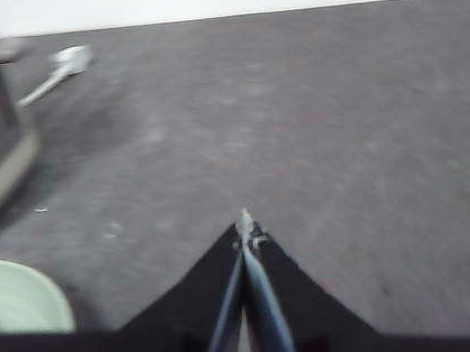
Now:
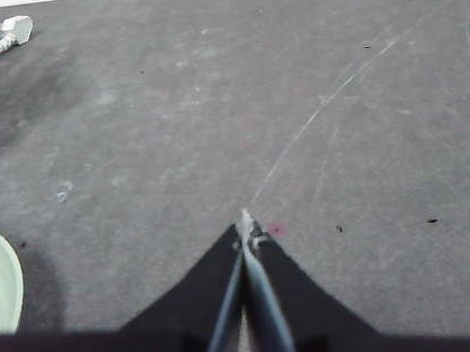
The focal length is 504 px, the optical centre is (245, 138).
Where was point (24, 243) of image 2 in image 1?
[73, 287]
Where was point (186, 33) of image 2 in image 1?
[234, 68]
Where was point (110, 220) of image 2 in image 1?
[155, 267]
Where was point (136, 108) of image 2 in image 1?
[183, 147]
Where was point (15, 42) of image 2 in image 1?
[70, 72]
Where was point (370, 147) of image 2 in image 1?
[419, 203]
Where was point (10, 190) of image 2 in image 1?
[62, 228]
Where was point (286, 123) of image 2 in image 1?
[332, 172]
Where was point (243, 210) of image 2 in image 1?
hidden
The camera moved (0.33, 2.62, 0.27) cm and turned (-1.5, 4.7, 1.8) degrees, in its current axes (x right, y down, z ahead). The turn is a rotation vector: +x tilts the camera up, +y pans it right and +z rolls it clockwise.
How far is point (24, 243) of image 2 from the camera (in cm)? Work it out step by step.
Match in image 1: (73, 287)
Lens distortion: small
Corrected for the turn = (73, 287) rotated by (1.5, -4.7, -1.8) degrees = (32, 283)
Shift in y = 283 - 243 = 40 px
Pixels from centre = 283 - 138 = 145 px
Depth = (focal length × move down - pixels from centre × move ahead) / shift = (504 × 2.62 - 145 × 0.27) / 40 = (1320.48 - 39.15) / 40 = 1281.33 / 40 = 32.0 cm
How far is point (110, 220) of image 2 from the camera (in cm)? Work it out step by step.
Match in image 1: (155, 267)
Lens distortion: small
Corrected for the turn = (155, 267) rotated by (1.5, -4.7, -1.8) degrees = (116, 259)
Shift in y = 259 - 220 = 39 px
Pixels from centre = 259 - 138 = 121 px
Depth = (focal length × move down - pixels from centre × move ahead) / shift = (504 × 2.62 - 121 × 0.27) / 39 = (1320.48 - 32.67) / 39 = 1287.81 / 39 = 33.0 cm
